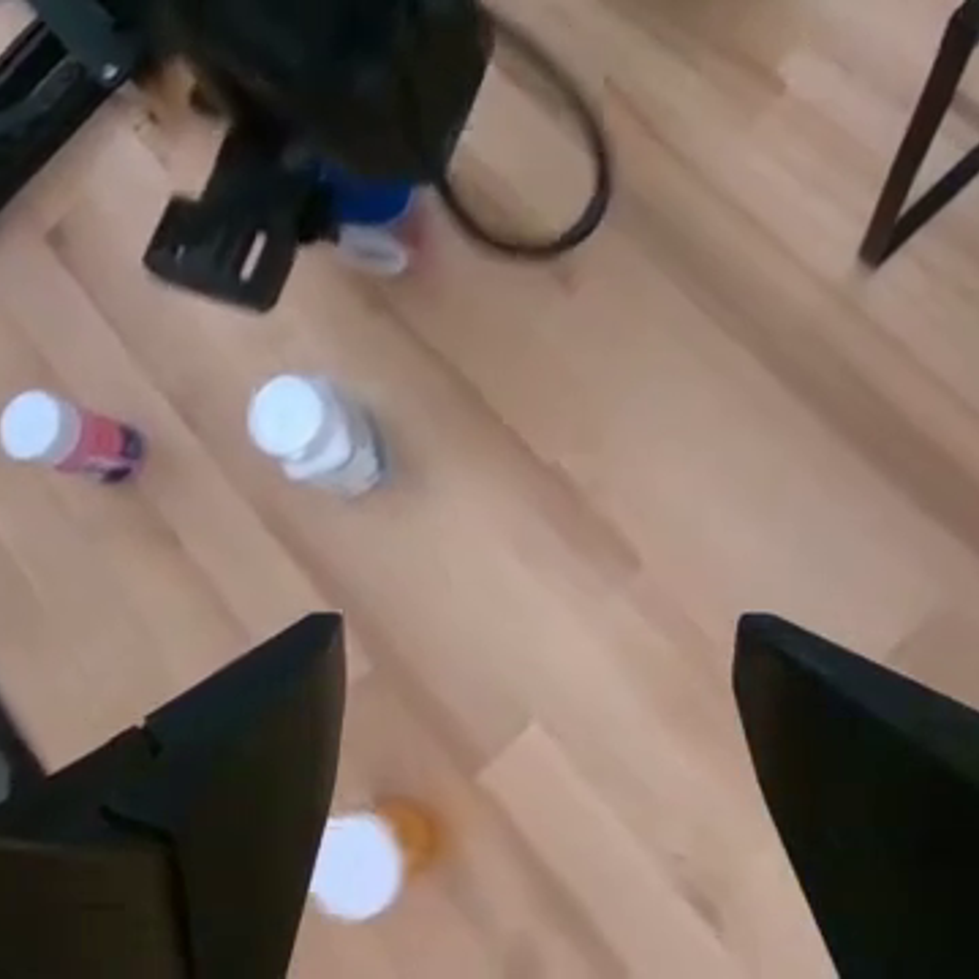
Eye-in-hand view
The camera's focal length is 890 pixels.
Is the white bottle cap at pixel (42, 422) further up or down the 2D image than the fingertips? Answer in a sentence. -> In the 2D image, the white bottle cap at pixel (42, 422) appears further up.
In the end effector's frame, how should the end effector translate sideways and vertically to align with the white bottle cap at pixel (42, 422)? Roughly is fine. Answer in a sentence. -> Go 235 mm left and 72 mm down.
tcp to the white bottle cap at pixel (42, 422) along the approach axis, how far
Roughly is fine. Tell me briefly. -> 351 mm more.
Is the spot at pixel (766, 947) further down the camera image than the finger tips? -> Yes.
